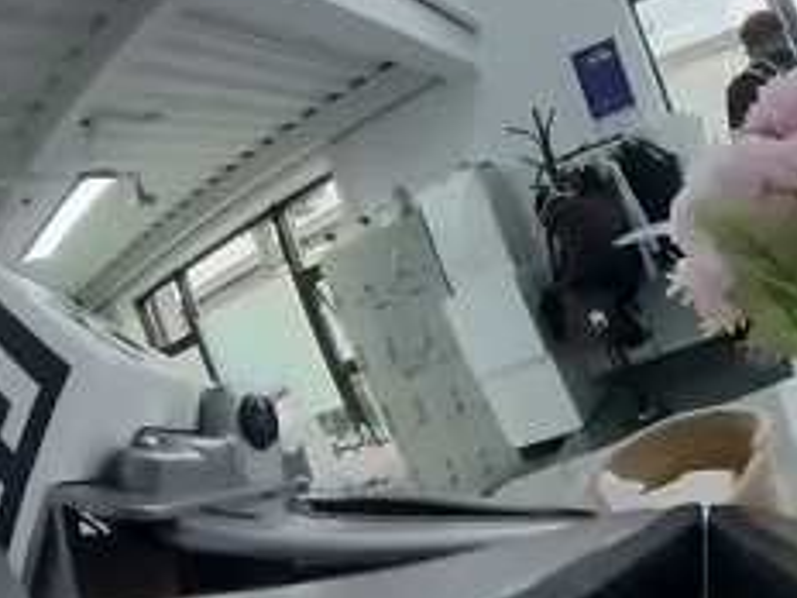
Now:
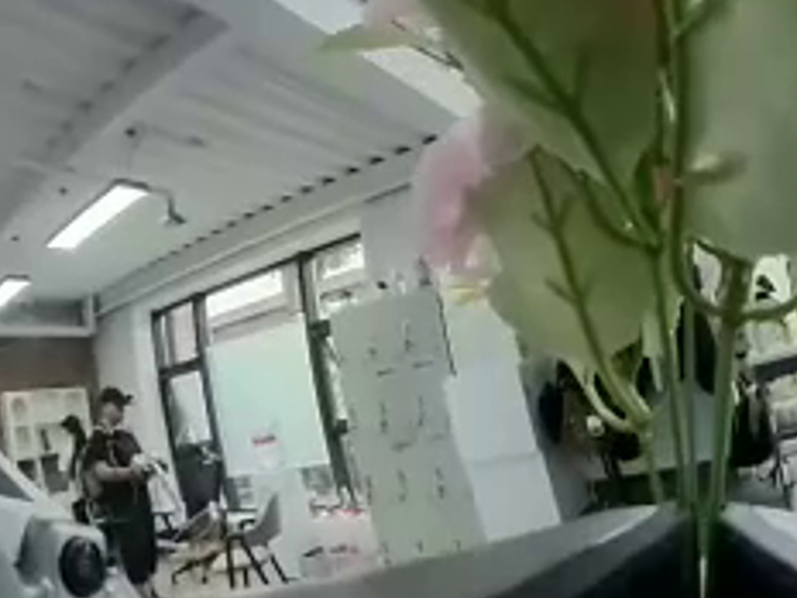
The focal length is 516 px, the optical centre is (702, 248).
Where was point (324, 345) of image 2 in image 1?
[316, 291]
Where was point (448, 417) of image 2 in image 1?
[453, 336]
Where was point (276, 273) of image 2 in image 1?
[251, 231]
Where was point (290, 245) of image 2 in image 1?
[261, 201]
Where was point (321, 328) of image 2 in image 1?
[309, 275]
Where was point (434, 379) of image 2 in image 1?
[433, 301]
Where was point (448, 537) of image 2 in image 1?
[475, 449]
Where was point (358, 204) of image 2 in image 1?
[324, 145]
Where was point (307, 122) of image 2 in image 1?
[258, 71]
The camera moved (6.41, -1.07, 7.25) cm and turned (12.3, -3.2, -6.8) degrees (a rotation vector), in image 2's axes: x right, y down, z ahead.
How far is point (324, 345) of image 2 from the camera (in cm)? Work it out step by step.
In image 1: (316, 291)
Lens distortion: too large to triangulate
Depth ~ 391.8 cm
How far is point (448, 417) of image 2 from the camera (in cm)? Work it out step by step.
In image 1: (453, 336)
Lens distortion: too large to triangulate
Depth ~ 288.8 cm
